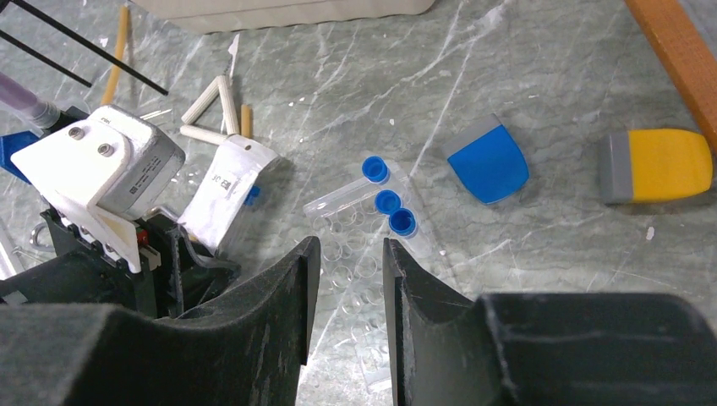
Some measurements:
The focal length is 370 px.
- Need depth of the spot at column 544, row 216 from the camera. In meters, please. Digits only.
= 0.248
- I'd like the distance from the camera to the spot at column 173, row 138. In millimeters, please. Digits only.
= 356
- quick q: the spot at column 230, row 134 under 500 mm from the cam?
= Yes
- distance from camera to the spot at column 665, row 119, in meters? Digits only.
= 0.234
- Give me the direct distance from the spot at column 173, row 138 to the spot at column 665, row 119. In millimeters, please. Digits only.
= 400
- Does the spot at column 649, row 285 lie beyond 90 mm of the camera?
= Yes
